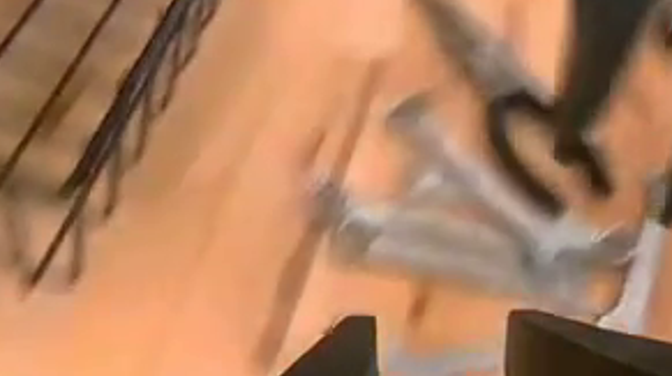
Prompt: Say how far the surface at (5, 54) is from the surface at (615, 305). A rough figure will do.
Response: Approximately 32 centimetres.

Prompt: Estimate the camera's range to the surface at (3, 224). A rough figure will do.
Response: Approximately 32 centimetres.

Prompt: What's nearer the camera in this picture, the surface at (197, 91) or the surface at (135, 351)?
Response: Pretty sure it's the surface at (135, 351).

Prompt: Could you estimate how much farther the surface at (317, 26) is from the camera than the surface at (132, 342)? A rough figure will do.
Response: That's about 13 centimetres.

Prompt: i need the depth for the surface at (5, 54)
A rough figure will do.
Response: It's 37 centimetres away.

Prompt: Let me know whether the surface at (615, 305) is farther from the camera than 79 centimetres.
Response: no

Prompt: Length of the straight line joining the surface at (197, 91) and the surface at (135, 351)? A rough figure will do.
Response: 14 centimetres

